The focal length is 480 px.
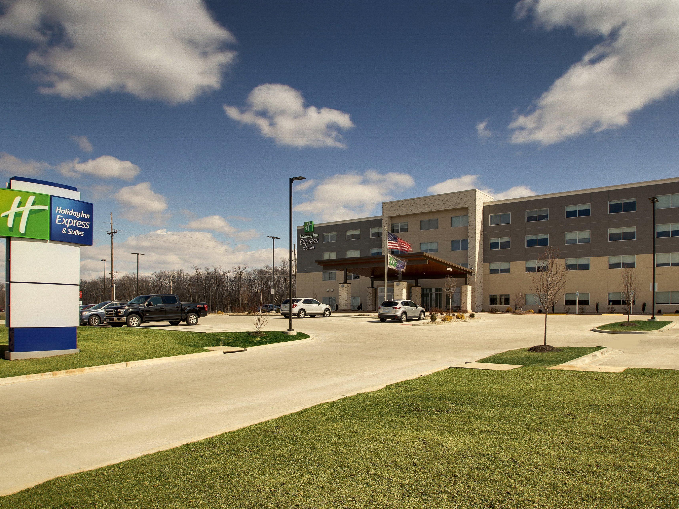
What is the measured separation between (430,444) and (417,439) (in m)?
0.26

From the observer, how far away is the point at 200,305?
33932mm

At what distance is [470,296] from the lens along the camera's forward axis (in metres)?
52.0

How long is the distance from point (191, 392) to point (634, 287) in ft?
155

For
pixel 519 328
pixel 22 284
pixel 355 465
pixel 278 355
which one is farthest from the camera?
pixel 519 328

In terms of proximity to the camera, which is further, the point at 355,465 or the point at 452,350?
the point at 452,350

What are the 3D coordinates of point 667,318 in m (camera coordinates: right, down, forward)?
(24.70, 4.83, 35.64)

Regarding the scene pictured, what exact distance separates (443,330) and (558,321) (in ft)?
38.3

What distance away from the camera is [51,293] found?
14.6m

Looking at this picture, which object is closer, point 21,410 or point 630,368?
point 21,410

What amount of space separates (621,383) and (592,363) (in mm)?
4317

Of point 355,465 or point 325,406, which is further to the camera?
point 325,406

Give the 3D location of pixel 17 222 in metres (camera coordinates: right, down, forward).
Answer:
(-9.26, -0.92, 13.73)

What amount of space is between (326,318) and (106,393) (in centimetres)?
3028

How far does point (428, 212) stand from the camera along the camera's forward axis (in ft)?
191

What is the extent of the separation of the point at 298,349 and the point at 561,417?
42.6 feet

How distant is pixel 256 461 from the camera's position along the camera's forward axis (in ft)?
16.6

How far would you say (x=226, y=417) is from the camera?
7.57 meters

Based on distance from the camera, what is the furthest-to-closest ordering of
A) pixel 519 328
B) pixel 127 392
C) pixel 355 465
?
1. pixel 519 328
2. pixel 127 392
3. pixel 355 465

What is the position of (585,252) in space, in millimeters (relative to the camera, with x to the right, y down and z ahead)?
(25618, -222, 49321)

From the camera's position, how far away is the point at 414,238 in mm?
60072

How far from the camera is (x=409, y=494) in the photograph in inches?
161

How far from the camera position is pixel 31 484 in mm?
4834
